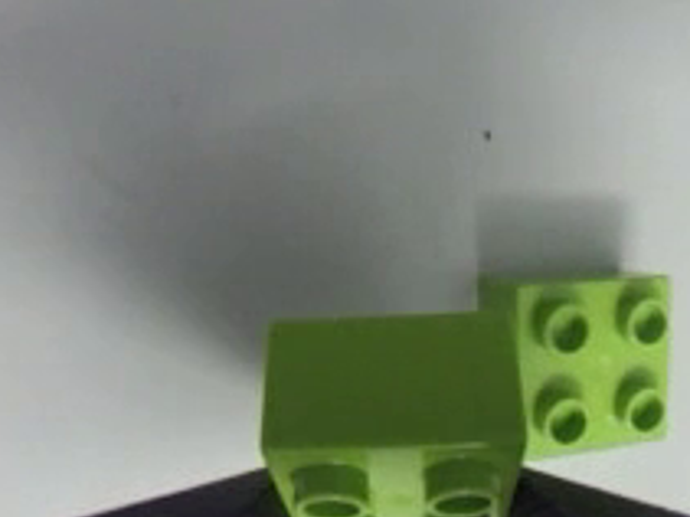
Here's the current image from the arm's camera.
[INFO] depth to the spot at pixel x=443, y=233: 14 cm
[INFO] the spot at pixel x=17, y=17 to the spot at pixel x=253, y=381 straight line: 8 cm
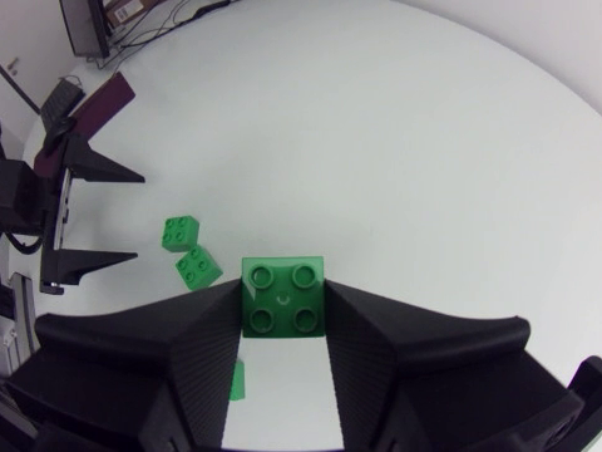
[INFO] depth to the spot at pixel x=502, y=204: 22 cm
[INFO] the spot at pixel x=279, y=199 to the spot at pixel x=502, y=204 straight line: 22 cm
